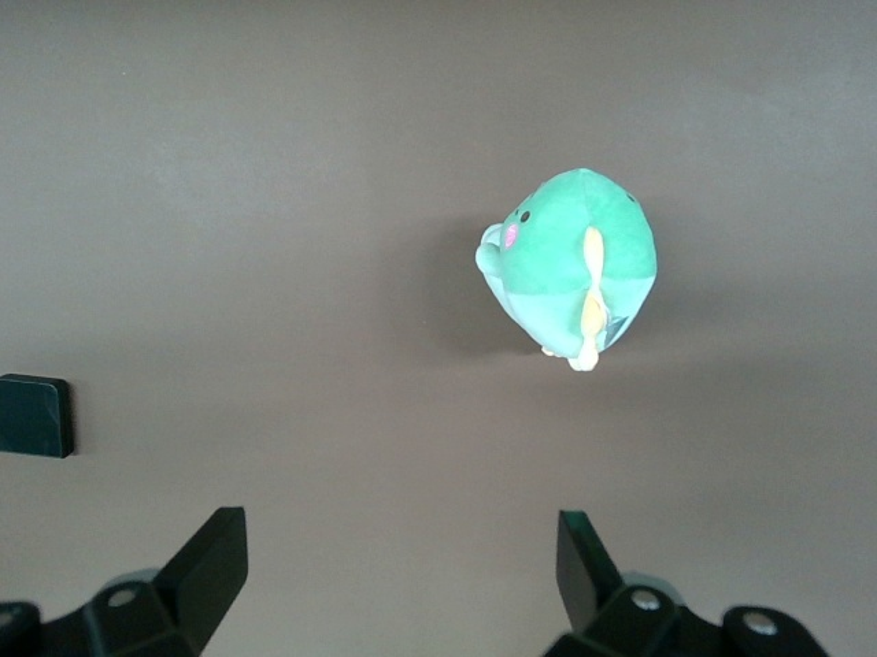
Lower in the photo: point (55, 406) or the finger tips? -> The finger tips
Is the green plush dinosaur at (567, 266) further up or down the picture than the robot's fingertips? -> Up
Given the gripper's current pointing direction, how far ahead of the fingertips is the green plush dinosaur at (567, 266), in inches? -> Approx. 6.8 inches
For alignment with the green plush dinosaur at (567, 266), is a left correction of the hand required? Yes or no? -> No
